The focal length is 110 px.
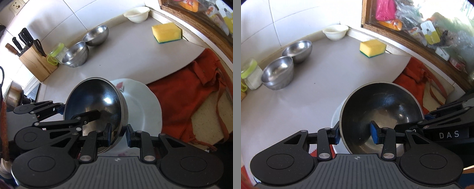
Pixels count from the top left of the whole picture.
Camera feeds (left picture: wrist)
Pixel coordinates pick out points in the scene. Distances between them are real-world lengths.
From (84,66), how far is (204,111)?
0.40 metres

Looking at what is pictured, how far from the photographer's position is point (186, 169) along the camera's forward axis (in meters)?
0.04

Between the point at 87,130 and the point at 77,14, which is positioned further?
the point at 77,14

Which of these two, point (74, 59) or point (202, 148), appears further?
point (74, 59)

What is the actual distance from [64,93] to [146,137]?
359 mm

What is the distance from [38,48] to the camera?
39.2 centimetres

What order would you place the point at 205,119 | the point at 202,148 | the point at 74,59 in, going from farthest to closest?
the point at 74,59 > the point at 205,119 > the point at 202,148

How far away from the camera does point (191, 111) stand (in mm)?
167

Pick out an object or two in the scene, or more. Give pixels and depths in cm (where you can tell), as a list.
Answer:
- yellow sponge (166, 34): 24.4 cm
- orange cloth (189, 101): 17.8 cm
- white bowl (136, 14)
- white flowered plate (142, 107)

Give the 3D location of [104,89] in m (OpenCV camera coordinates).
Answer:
(-0.019, -0.016, 0.158)

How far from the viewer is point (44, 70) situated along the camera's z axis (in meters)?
0.48

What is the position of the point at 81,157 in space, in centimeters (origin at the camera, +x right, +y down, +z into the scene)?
(-2.1, 3.4, 5.6)

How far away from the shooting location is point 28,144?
77mm

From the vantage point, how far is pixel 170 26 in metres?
0.24

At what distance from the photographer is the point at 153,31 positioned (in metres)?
0.28

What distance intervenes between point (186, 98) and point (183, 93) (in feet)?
0.04

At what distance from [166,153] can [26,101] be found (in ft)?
2.16

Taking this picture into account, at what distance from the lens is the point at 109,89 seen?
149 mm
